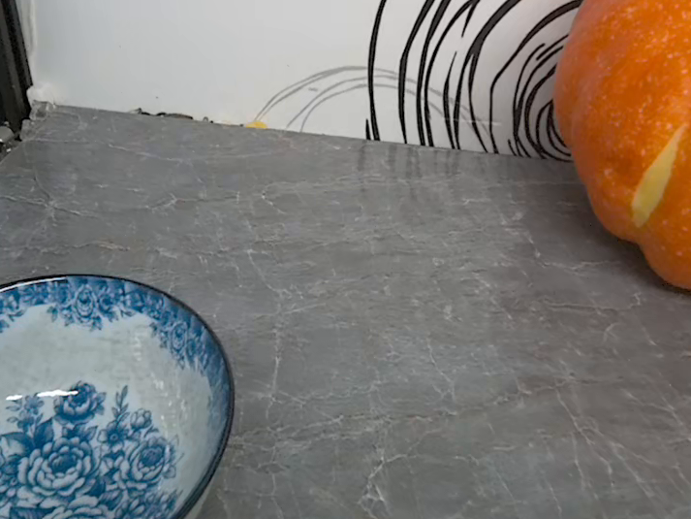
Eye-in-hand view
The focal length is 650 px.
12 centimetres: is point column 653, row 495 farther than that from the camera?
Yes

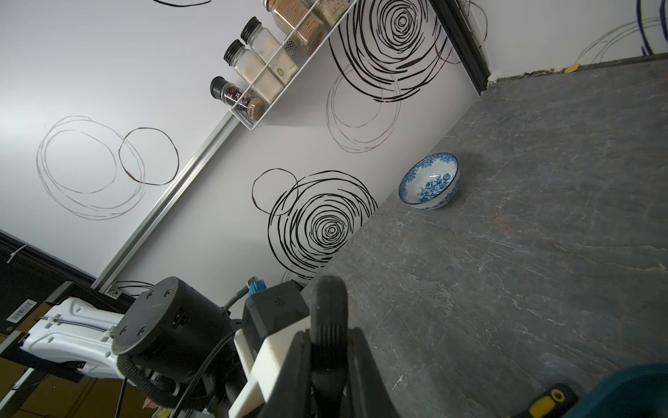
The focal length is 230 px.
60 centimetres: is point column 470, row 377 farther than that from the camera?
No

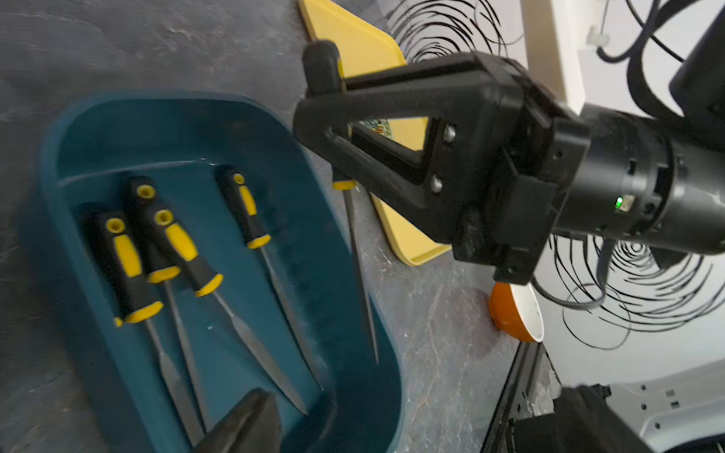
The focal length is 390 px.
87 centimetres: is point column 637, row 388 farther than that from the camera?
No

